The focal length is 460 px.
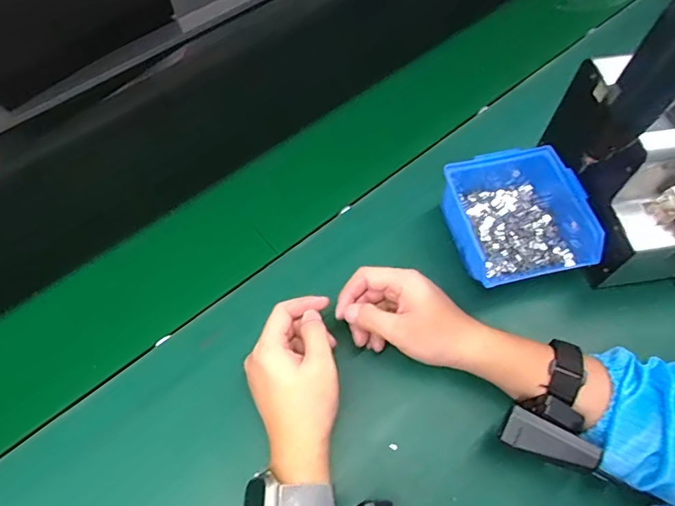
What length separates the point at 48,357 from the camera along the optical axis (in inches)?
30.48

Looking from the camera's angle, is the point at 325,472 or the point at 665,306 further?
the point at 665,306

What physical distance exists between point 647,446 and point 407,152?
919 mm

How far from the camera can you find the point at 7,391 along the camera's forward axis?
2.415ft

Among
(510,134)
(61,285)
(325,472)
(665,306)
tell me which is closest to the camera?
(325,472)

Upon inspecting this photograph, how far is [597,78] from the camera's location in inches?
17.09

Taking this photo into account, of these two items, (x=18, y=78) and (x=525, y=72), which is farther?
(x=525, y=72)

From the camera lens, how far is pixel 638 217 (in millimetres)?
439

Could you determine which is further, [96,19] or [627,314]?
[96,19]

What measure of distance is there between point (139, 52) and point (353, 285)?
661mm

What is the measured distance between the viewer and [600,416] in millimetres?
363

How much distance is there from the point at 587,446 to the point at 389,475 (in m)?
0.159

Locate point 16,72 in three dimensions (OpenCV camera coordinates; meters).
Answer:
(-0.545, -0.306, 0.783)

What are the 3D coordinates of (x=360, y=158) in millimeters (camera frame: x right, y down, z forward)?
(60, -241, 1183)

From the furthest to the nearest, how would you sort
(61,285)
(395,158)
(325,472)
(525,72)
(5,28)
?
(395,158), (525,72), (61,285), (5,28), (325,472)

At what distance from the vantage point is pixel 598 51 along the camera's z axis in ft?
1.391

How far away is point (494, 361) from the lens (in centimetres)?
38.5

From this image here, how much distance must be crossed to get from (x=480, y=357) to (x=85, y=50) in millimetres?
815

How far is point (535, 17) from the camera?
2.950ft

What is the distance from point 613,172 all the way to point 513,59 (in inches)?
26.78

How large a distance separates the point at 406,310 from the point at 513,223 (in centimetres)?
19.0

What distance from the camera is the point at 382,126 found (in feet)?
3.771

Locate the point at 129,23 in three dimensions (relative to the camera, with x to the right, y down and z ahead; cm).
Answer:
(-35.7, -39.4, 79.2)
